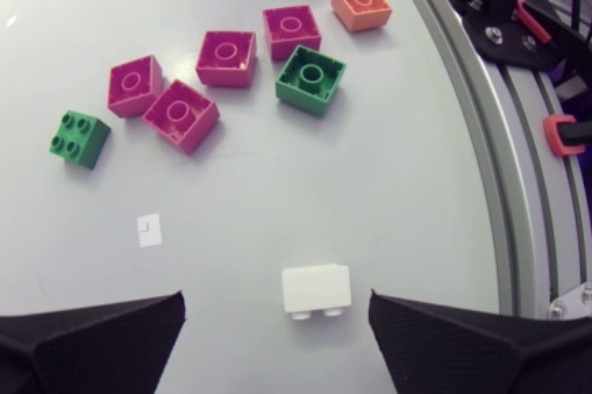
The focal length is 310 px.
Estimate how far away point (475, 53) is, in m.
0.146
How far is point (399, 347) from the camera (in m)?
0.084
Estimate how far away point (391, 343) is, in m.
0.090
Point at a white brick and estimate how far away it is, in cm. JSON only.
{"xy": [313, 288], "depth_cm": 14.1}
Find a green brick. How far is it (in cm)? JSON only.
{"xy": [79, 139], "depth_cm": 16.2}
